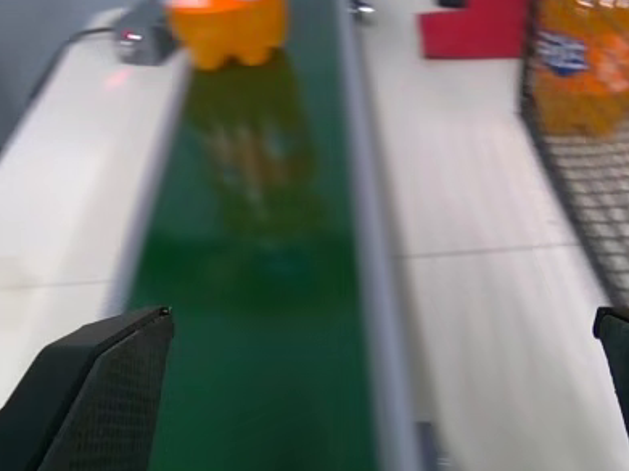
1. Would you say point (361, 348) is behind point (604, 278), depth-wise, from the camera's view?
no
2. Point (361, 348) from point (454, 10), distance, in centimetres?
42.8 cm
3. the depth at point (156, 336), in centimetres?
9.4 cm
